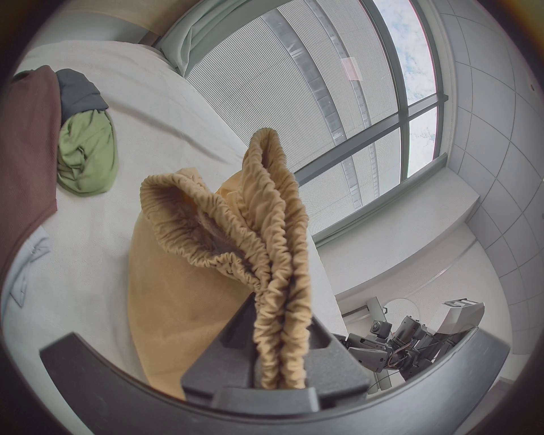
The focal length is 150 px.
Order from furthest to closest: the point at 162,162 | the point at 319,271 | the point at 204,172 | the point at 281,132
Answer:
the point at 281,132 → the point at 319,271 → the point at 204,172 → the point at 162,162

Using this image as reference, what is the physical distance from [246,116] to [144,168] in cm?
99.5

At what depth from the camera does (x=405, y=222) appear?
60.48 inches

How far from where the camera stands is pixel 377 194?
180.7cm

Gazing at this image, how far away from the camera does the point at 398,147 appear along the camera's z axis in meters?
1.346

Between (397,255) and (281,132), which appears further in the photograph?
(397,255)

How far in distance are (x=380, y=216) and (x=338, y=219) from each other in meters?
0.610

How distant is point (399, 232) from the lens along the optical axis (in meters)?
1.539

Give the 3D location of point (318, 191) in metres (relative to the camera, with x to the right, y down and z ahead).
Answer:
(0.522, -0.293, 1.580)

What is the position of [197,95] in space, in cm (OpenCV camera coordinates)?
(-44.0, -72.4, 65.1)

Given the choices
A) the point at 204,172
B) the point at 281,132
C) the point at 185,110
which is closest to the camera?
the point at 204,172

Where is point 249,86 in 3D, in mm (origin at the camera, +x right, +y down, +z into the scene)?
(-153, -906, 792)

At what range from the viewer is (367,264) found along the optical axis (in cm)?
163.5

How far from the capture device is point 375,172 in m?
1.521

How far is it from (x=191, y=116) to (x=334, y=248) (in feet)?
6.775

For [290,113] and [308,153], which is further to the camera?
[308,153]

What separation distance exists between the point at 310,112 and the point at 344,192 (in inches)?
39.94

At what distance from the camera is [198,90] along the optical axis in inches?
28.18

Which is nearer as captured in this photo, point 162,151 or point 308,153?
point 162,151

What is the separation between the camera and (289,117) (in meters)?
1.032

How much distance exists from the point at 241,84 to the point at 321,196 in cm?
134.0

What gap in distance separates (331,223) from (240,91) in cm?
187.0

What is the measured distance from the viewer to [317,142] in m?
1.248
